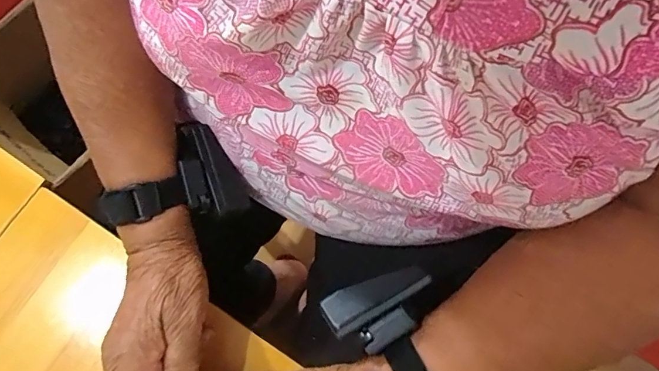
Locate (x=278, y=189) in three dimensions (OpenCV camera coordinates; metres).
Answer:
(-0.037, 0.003, 0.333)

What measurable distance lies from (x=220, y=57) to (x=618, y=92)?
159 millimetres

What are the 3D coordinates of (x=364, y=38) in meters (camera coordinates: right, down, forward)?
(0.014, -0.062, 0.194)

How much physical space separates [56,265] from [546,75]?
367 mm

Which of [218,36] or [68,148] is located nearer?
[218,36]

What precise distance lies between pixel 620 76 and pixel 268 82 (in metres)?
0.142

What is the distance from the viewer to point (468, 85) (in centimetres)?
18.0

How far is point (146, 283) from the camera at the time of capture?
296 millimetres

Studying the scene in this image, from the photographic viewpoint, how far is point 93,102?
0.288 m

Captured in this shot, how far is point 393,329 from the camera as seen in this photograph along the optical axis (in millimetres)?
286

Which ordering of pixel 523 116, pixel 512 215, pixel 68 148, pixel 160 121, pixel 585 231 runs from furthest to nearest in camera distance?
pixel 68 148 > pixel 160 121 > pixel 585 231 > pixel 512 215 > pixel 523 116

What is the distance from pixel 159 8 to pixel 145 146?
0.382ft

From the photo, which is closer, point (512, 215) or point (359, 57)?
point (359, 57)

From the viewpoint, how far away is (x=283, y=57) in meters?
0.215

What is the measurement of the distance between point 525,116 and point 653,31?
47mm

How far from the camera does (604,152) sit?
7.87 inches

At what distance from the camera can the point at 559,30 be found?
15.3 centimetres

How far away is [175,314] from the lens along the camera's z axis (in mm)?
287

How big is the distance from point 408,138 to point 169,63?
0.129 metres

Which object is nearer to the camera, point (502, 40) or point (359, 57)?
point (502, 40)

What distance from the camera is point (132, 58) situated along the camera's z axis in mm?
293

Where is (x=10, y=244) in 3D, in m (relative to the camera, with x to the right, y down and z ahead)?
(-0.261, 0.048, 0.362)

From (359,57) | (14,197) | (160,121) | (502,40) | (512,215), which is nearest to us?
(502,40)
